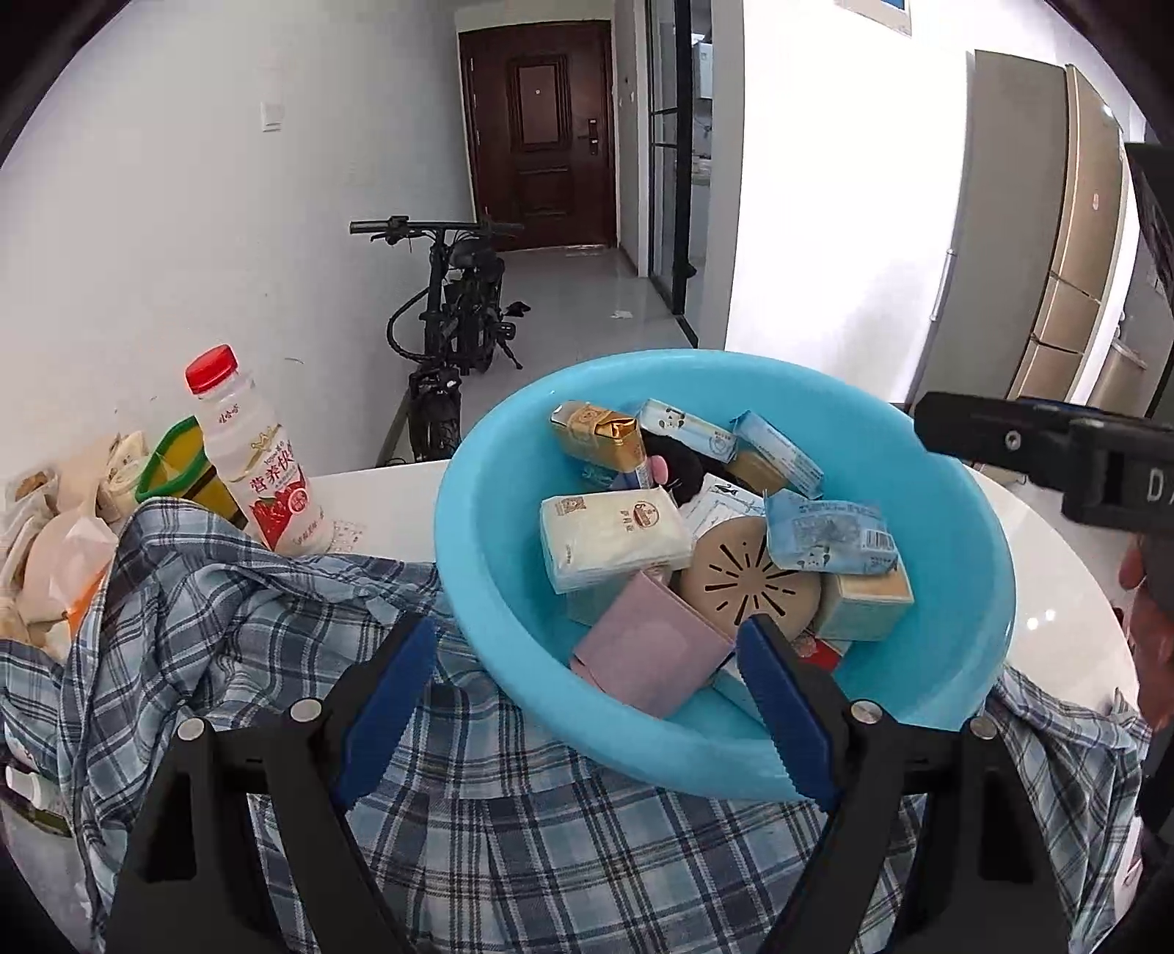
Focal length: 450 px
If this photo were mirrored horizontally, which would appear on the left, the round beige lid or the red-capped drink bottle at x=254, y=456? the round beige lid
Turned a quarter turn counterclockwise, would the pink cup sit above the red-capped drink bottle at x=254, y=456 in the picture? yes
To move the plaid shirt at x=243, y=624 toward the frame edge it is already nearest, should the wrist yaw right or left? right
